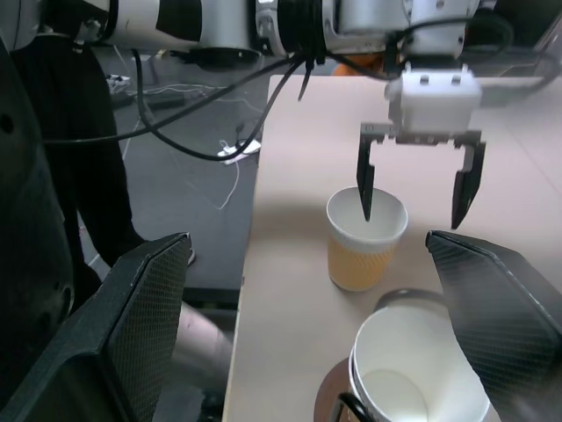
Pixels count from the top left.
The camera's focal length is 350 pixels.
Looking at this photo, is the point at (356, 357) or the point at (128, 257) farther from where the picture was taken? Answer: The point at (356, 357), it's more distant.
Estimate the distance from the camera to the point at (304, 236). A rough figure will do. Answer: Somewhere near 40 cm.
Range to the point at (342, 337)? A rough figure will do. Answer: It's about 31 cm away.
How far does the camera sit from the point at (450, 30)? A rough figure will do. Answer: Maybe 24 cm.
